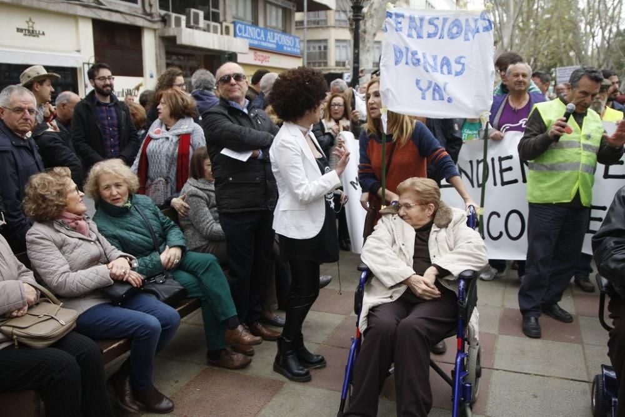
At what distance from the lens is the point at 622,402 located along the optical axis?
2.51m

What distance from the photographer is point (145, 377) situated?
3.22 metres

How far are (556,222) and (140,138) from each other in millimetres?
4266

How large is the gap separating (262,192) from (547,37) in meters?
32.8

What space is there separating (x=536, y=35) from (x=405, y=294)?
30.0 metres

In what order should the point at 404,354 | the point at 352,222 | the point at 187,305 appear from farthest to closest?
1. the point at 352,222
2. the point at 187,305
3. the point at 404,354

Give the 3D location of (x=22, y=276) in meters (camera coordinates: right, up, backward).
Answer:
(-1.57, -0.37, -2.97)

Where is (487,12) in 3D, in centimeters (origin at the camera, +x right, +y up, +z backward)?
(114, 128, -358)

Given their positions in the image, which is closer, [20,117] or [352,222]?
[20,117]

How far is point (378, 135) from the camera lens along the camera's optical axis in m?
4.04

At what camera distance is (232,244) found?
393cm

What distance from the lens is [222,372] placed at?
12.3 feet

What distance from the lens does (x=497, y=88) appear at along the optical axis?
6355mm

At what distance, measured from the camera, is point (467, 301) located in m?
2.91

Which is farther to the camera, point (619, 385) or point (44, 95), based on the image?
point (44, 95)

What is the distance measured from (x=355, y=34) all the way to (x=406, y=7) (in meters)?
8.66

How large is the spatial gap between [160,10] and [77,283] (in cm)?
2144

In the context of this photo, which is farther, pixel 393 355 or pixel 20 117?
pixel 20 117

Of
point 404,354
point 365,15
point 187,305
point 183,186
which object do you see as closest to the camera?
point 404,354

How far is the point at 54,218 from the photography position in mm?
3172

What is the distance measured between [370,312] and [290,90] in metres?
1.44

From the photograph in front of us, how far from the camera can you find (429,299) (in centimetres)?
307

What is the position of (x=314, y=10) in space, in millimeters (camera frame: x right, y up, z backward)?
(105, 13252, -36719)
